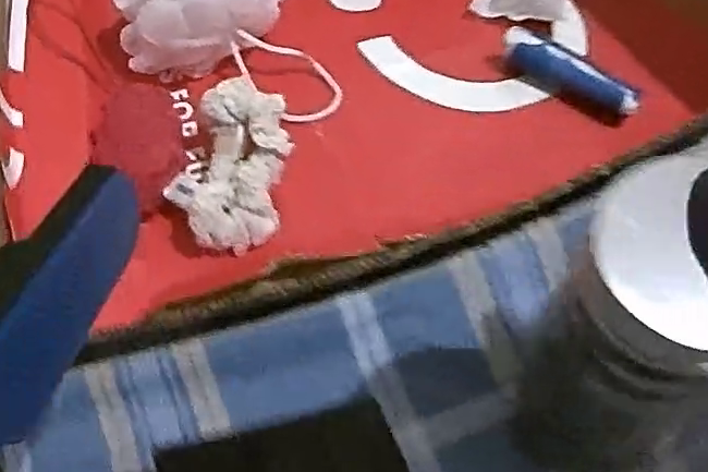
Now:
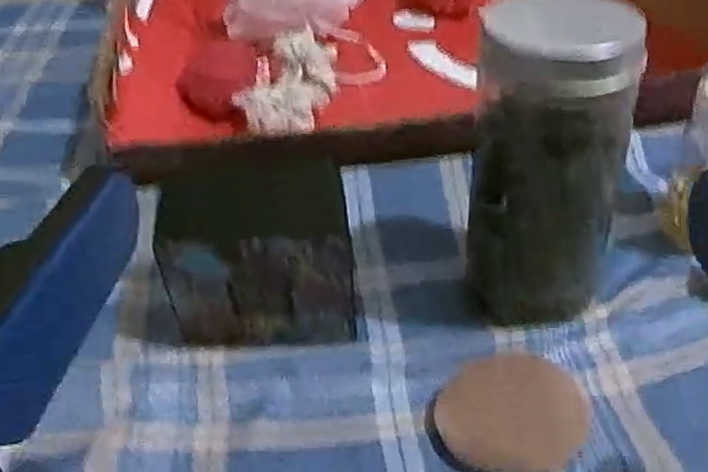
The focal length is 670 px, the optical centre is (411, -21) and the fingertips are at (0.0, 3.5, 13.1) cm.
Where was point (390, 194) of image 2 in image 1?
[401, 321]
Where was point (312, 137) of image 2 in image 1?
[289, 265]
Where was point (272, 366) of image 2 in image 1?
out of view
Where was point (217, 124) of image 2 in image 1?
[151, 219]
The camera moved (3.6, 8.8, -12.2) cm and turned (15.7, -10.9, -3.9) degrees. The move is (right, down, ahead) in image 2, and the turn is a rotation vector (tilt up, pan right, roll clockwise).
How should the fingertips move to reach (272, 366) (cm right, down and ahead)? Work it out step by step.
In image 1: out of view, so can't triangulate
Depth by eye ~ 21.6 cm
Right of the camera ~ -5.2 cm
Down from the camera ~ 14.4 cm
Offset = (right, down, depth) - fingertips = (-5.2, 14.4, 21.6) - (0.0, 3.5, 13.1) = (-5.2, 10.9, 8.5) cm
Would the fingertips close on that exact spot? no
